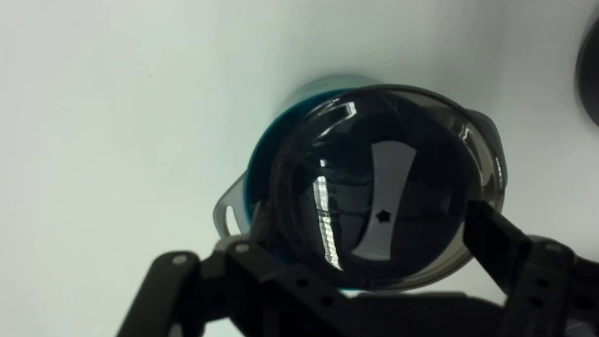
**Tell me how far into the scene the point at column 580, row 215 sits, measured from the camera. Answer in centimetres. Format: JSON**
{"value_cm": 26.6}

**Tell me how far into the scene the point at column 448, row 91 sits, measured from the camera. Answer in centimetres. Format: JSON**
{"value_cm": 24.0}

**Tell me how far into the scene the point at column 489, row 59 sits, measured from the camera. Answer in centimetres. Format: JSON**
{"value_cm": 23.2}

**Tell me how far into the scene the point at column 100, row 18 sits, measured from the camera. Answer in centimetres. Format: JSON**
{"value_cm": 23.5}

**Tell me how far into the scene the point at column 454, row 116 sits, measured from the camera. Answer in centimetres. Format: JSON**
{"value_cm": 16.0}

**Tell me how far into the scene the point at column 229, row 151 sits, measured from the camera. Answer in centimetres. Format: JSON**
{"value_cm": 26.4}

